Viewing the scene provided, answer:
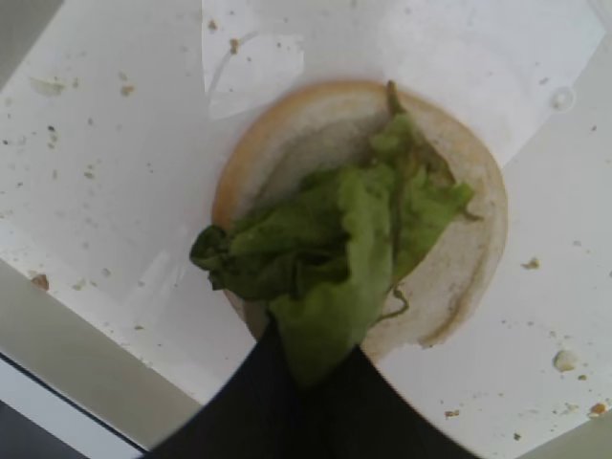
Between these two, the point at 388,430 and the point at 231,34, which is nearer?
the point at 388,430

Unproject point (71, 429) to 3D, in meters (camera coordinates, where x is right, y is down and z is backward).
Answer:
(-0.106, 0.096, -0.210)

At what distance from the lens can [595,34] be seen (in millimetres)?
127

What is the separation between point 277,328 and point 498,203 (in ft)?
0.246

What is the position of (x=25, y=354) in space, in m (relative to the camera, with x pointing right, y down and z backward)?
(-0.096, 0.047, -0.159)

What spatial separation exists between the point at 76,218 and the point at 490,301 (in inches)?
5.72

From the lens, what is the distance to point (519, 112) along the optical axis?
13.7 centimetres

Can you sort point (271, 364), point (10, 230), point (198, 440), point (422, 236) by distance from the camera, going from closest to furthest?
point (198, 440), point (271, 364), point (422, 236), point (10, 230)

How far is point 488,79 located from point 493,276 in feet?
0.217

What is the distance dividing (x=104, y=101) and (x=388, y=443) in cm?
12.5

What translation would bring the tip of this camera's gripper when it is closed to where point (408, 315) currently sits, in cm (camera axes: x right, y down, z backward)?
(3.3, 0.0, -3.3)

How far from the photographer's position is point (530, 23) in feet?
0.416

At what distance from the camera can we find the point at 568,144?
0.459 feet

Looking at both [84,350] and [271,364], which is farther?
[84,350]

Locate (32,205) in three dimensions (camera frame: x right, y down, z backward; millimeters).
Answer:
(-93, -3, -158)

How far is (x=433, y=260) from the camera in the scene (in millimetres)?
142

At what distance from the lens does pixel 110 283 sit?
17.0 centimetres

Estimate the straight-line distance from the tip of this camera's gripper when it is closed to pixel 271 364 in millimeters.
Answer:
32

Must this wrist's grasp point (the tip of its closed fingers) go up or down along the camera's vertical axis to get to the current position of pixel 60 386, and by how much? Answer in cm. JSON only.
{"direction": "down", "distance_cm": 2.6}

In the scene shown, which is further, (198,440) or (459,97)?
(459,97)

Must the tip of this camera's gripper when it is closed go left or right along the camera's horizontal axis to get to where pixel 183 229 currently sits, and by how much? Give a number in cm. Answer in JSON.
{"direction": "left", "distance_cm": 4.2}

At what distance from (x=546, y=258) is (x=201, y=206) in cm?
11.6

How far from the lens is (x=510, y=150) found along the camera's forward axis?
0.141 metres

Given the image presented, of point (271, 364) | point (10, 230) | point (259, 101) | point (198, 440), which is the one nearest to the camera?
point (198, 440)

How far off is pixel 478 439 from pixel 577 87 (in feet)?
0.464

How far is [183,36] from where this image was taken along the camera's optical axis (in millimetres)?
133

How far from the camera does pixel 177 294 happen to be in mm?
170
